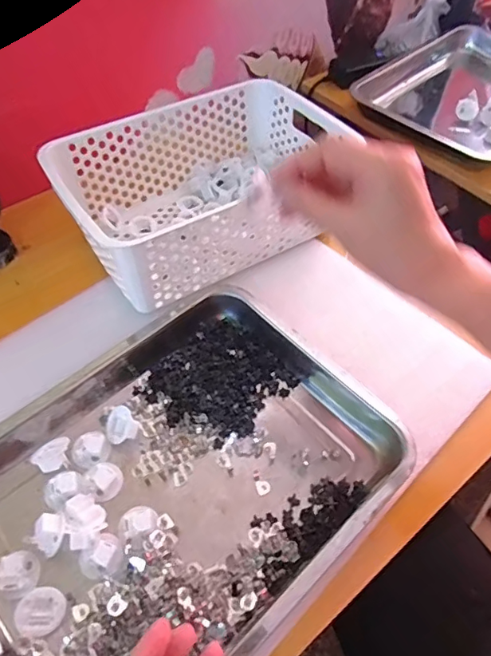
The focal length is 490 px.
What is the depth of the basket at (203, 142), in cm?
60.7
